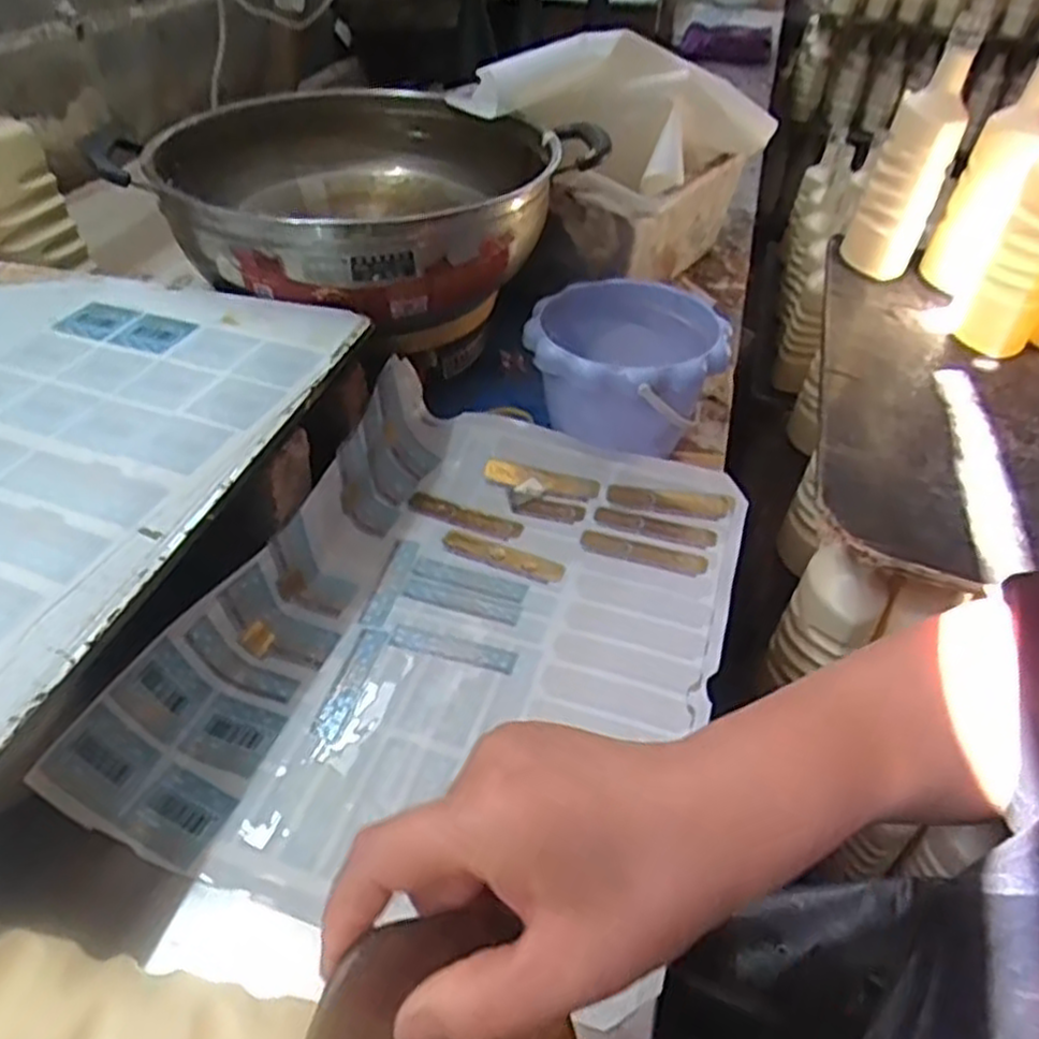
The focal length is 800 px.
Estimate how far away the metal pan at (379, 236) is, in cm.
69.8
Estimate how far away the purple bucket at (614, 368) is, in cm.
66.4
